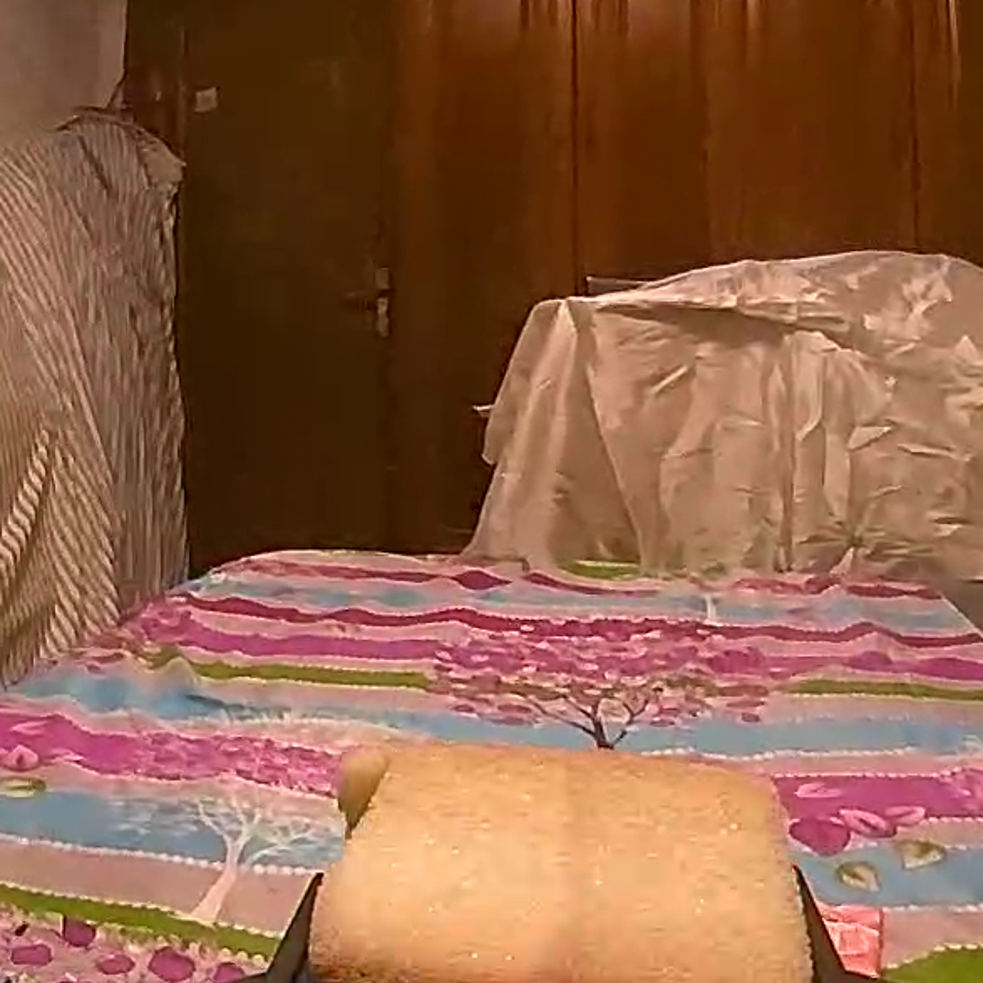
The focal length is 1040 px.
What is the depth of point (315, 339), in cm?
246.5
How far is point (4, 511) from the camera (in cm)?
145.9
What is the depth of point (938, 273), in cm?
169.4
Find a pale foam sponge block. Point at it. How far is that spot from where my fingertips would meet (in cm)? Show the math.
Where the fingertips would meet: pixel (566, 930), depth ≈ 12.9 cm
Pale foam sponge block: pixel (523, 916), depth ≈ 9.8 cm
Forward = object depth − fingertip depth = 9.8 − 12.9 = -3.1 cm
Right of the fingertips ≈ -0.4 cm
Down from the fingertips ≈ -1.0 cm
Straight-line distance = √(forward² + right² + down²) = √((-3.1)² + (-0.4)² + (-1.0)²) = 3.3 cm
